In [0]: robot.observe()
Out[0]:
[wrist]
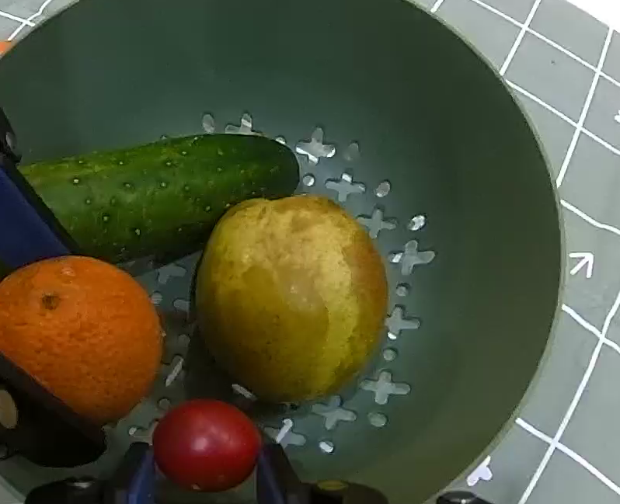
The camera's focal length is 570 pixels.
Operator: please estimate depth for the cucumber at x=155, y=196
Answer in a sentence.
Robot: Measured from the camera, the cucumber at x=155, y=196 is 17.7 centimeters away.
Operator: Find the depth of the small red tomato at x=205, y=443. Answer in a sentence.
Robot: The range from the camera to the small red tomato at x=205, y=443 is 13.3 centimeters.
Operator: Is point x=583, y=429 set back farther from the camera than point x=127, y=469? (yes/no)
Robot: Yes
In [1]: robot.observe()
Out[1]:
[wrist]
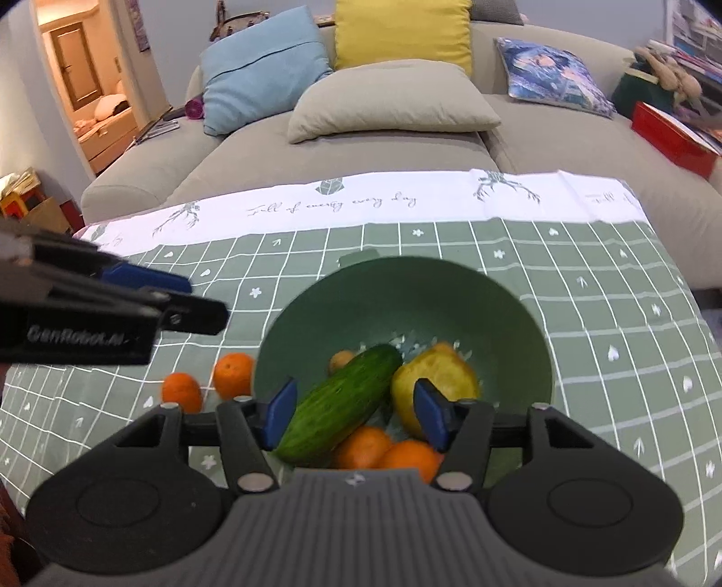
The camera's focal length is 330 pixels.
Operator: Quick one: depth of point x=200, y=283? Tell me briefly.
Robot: Point x=200, y=283 sits 41.2 centimeters from the camera.
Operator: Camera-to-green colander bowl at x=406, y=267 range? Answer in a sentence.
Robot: The distance from the camera to the green colander bowl at x=406, y=267 is 27.1 centimeters.
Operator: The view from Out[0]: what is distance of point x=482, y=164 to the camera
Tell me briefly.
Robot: Looking through the camera, point x=482, y=164 is about 19.1 centimeters away.
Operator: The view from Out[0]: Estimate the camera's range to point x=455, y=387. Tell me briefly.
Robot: By my estimate, point x=455, y=387 is 17.4 centimeters from the camera.
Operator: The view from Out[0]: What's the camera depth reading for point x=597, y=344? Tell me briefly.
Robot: The distance between the lens and point x=597, y=344 is 22.4 centimeters.
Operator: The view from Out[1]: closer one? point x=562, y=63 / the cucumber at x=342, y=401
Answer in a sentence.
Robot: Of point x=562, y=63 and the cucumber at x=342, y=401, the shallower in depth is the cucumber at x=342, y=401.
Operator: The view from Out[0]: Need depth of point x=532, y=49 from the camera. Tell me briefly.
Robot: The scene depth at point x=532, y=49 is 28.9 centimeters.
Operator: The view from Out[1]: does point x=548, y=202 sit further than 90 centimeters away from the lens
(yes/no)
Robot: No
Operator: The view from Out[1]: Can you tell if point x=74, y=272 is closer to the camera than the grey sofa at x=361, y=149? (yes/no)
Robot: Yes
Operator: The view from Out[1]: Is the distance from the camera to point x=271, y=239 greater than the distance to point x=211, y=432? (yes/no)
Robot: Yes
